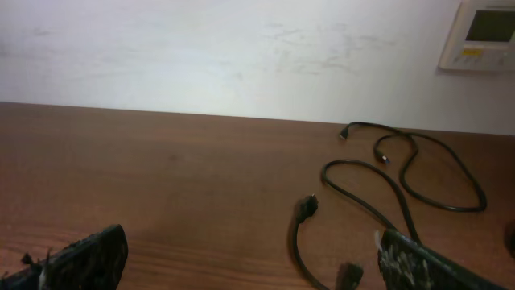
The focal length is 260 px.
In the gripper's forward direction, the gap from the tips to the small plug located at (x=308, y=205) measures 0.22 m.
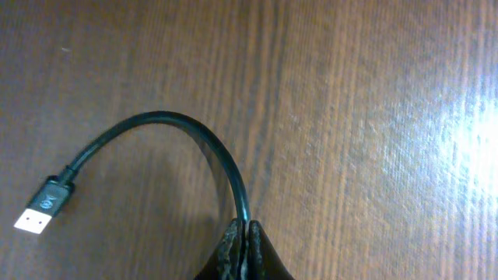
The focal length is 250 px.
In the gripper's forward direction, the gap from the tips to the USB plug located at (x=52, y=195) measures 0.04 m.
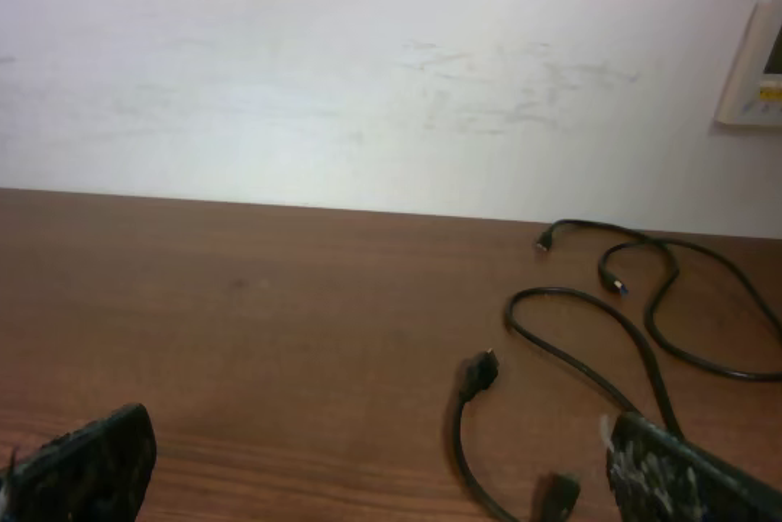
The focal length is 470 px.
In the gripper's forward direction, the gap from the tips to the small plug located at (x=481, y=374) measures 0.22 m.
